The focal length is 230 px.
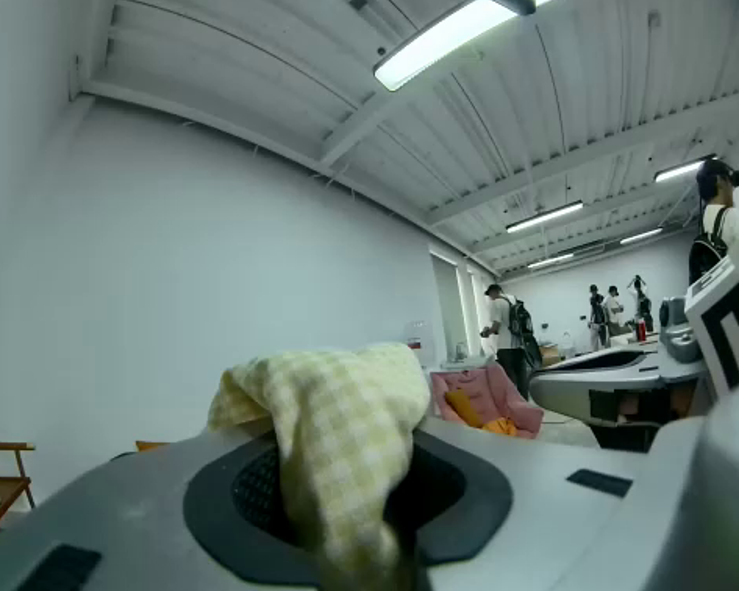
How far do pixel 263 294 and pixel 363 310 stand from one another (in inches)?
35.30

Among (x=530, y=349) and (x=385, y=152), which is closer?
(x=385, y=152)

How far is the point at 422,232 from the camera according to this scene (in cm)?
329.0

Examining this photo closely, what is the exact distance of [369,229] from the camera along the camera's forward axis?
2332 mm

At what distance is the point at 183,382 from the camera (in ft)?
3.001

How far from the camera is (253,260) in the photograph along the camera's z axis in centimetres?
134.7

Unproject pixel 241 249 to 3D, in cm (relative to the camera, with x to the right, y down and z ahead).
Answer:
(-77.9, -28.8, 129.6)

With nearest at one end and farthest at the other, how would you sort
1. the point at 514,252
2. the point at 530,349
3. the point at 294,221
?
the point at 294,221 < the point at 530,349 < the point at 514,252

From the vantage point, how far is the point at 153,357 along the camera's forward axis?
32.71 inches

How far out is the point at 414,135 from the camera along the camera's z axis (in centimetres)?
177.1

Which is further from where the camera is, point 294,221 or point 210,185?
point 294,221

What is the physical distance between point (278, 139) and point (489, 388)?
7.987 feet

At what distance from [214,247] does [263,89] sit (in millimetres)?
1094

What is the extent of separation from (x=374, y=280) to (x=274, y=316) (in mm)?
1077

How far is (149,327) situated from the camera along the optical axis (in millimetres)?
840

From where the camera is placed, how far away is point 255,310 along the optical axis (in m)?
1.295

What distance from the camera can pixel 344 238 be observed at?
2028 mm

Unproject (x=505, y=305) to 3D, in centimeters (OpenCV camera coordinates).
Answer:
(161.0, 11.9, 265.5)

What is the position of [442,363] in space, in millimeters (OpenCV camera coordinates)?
(925, 842, 2869)

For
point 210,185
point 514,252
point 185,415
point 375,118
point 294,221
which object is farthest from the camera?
point 514,252

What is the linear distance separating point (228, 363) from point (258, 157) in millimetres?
1489

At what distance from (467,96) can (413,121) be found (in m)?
0.459
